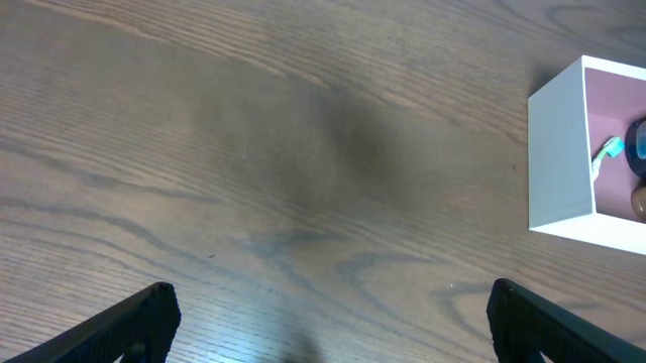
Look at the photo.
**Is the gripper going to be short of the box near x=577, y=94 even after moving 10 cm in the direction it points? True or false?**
true

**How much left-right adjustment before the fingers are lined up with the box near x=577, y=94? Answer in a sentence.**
Centering the tool tip on the box near x=577, y=94 calls for a sideways translation of 27.7 cm to the right.

